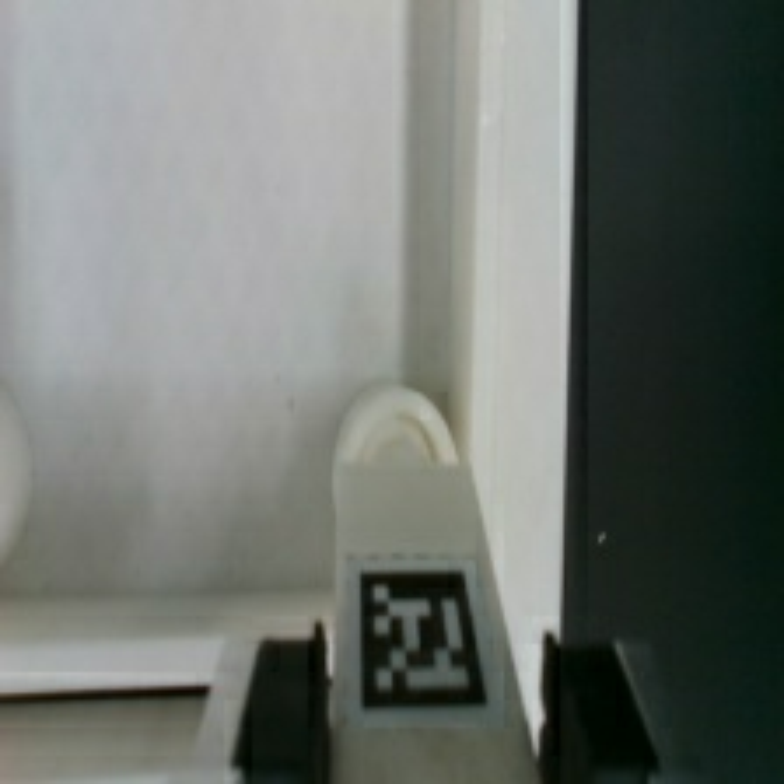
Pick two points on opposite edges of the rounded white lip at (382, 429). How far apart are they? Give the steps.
True size ≈ 3.1 cm
Opposite edges: (339, 434), (444, 422)
Size in pixels = √((444 - 339)² + (434 - 422)²) = 106 px
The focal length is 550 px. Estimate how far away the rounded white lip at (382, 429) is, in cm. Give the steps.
Depth = focal length × true size / size in pixels = 550 × 3.1 / 106 = 16.1 cm
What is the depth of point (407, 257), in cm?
16.8
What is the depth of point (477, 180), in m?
0.144
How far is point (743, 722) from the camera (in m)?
0.196
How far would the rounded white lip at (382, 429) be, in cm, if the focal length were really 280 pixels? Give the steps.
Depth = focal length × true size / size in pixels = 280 × 3.1 / 106 = 8.2 cm
